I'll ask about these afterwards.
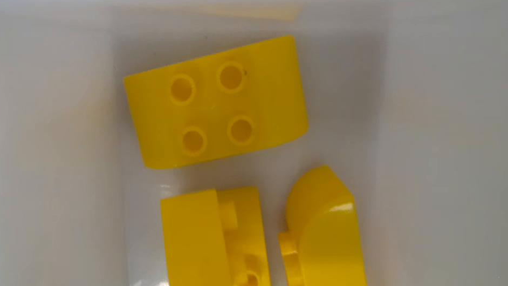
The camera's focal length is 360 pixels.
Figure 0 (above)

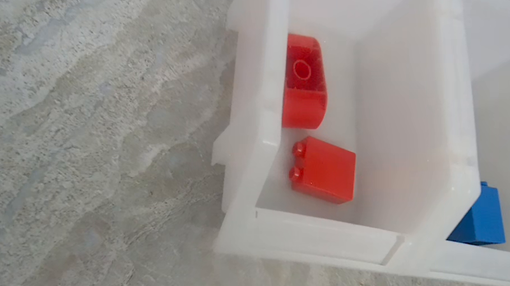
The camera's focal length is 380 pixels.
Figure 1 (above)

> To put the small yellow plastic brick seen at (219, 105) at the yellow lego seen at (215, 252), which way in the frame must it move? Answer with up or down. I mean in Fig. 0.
down
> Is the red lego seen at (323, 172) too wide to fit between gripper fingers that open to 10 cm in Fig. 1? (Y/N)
N
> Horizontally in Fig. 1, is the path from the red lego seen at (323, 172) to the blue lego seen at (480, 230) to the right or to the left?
right
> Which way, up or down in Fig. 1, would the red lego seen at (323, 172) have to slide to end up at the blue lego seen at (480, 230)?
down
